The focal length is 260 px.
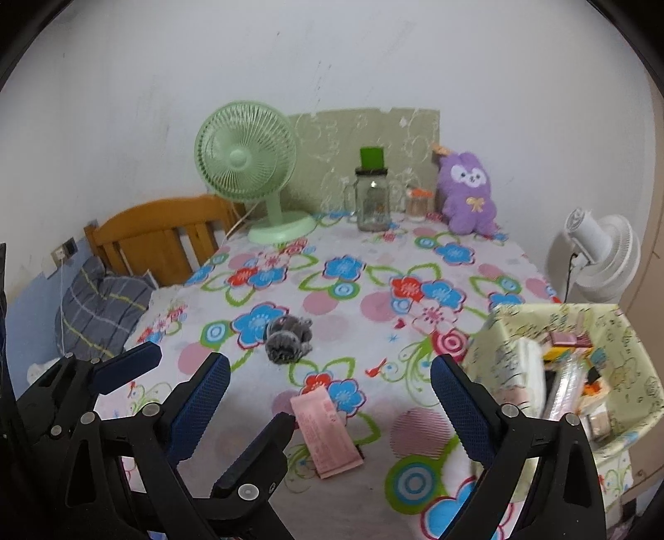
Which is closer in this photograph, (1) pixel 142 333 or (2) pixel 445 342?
(2) pixel 445 342

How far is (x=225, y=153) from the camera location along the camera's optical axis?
0.405 metres

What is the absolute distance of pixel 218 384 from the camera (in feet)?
0.316

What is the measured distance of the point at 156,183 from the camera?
0.688 meters

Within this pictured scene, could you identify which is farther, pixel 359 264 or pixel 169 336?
pixel 359 264

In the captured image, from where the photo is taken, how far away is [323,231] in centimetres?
59.1

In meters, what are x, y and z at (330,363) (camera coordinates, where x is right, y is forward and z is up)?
(0.001, 0.283, -0.090)

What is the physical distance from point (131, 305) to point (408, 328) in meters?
0.910

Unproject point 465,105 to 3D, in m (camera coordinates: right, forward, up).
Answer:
(0.341, 0.458, 0.451)

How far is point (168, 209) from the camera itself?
2.334ft

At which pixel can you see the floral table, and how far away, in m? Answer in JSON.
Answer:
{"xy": [477, 249], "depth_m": 0.455}

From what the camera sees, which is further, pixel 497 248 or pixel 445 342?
pixel 497 248

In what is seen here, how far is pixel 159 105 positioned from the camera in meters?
0.527

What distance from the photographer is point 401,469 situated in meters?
0.173

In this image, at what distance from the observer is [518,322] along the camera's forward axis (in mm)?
184

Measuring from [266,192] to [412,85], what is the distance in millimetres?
447

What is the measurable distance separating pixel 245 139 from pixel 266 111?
6.6cm

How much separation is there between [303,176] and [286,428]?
655mm
